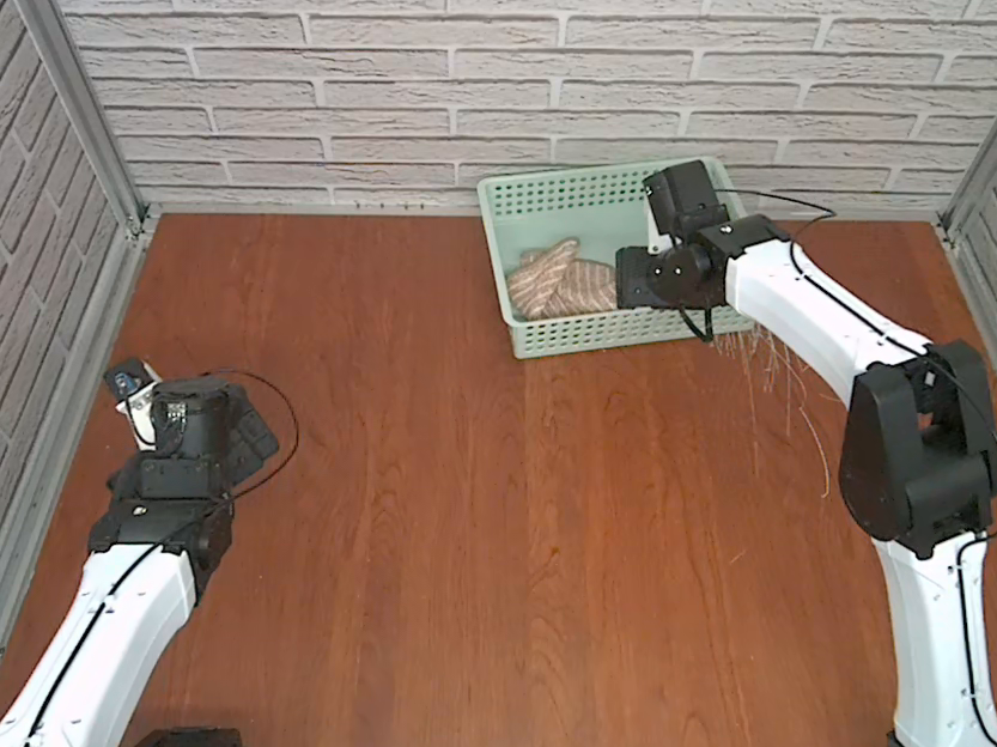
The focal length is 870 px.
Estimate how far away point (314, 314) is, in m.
1.121
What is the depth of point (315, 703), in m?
0.826
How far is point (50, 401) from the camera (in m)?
1.072
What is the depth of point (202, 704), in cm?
82.2
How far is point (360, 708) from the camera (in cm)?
82.6
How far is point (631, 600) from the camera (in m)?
0.890
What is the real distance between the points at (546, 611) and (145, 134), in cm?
80.6
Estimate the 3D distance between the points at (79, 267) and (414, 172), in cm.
46.2
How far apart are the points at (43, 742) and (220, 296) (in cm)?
74.6
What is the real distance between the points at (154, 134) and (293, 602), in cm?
65.6
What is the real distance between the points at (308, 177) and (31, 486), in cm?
52.5
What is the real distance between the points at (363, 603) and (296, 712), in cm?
11.6
